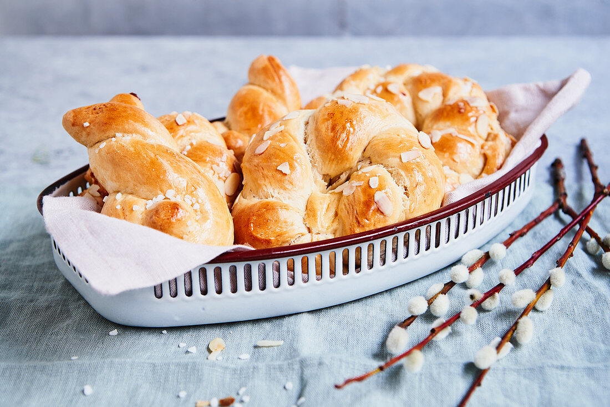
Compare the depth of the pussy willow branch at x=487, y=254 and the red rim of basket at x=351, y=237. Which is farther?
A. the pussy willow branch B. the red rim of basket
A
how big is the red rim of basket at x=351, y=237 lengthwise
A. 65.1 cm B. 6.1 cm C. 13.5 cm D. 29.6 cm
D
